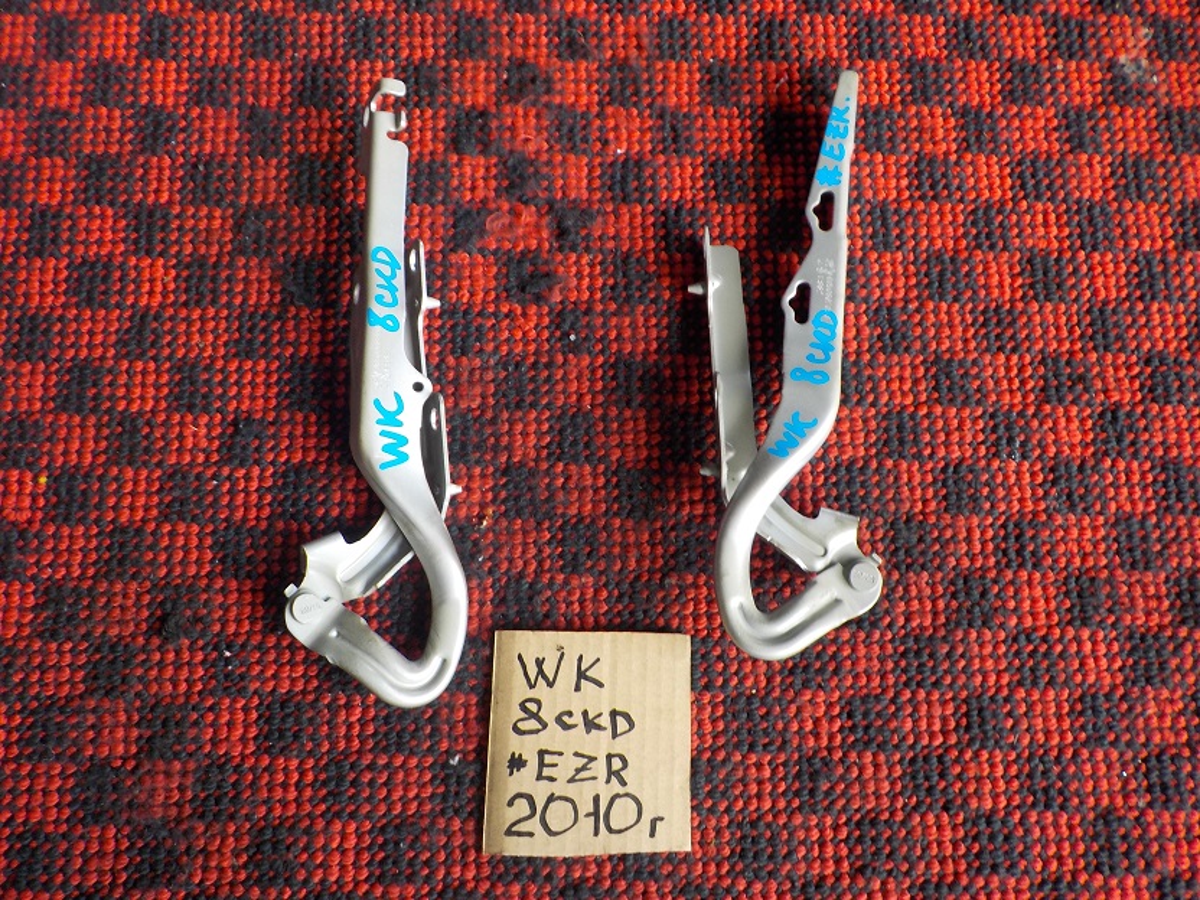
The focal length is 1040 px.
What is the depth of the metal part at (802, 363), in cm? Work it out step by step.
Endpoints: (840, 75), (866, 614)
Physical size ~ 30.1 cm
Size in pixels = sqrt((866 - 840)**2 + (614 - 75)**2) = 540 px
Distance = focal length * physical size / size in pixels = 1040 * 30.1 / 540 = 58.0 cm
